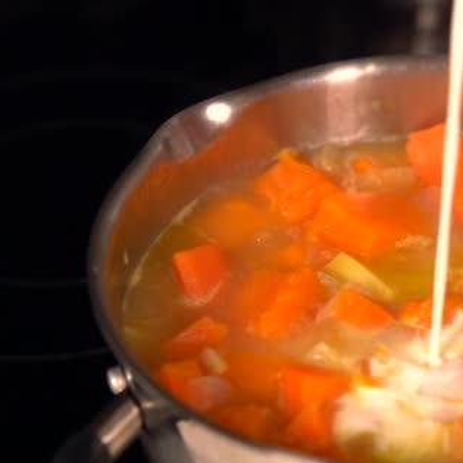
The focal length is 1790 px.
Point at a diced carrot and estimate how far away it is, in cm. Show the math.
Position in the image: (368, 222)
Edges: (310, 224), (426, 221)
Size in the image = √((426 − 310)² + (224 − 221)²) = 116 px
Physical size ≈ 3.7 cm
Distance = focal length × physical size ÷ size in the image = 1790 × 3.7 ÷ 116 = 57.1 cm
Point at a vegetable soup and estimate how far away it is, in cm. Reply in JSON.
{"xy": [357, 306], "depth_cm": 53.6}
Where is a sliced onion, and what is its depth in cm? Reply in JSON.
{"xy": [457, 378], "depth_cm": 51.3}
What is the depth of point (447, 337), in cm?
53.0
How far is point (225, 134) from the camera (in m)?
0.58
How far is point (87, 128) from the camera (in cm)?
66.2
